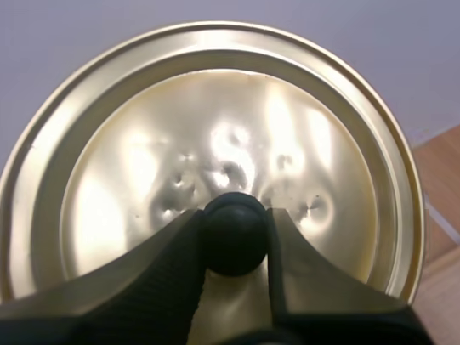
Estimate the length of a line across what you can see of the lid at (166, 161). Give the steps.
Actual span ≈ 16.7 cm
Endpoints: (8, 162), (413, 161)
Span in pixels = √((413 - 8)² + (162 - 161)²) = 405 px
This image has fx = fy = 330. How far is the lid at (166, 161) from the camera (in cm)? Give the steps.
Depth = focal length × actual span / span in pixels = 330 × 16.7 / 405 = 13.6 cm
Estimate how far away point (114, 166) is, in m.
0.14
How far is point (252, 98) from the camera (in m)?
0.15
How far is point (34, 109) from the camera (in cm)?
19.1
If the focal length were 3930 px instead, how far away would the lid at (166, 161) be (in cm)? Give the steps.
Depth = focal length × actual span / span in pixels = 3930 × 16.7 / 405 = 162.1 cm
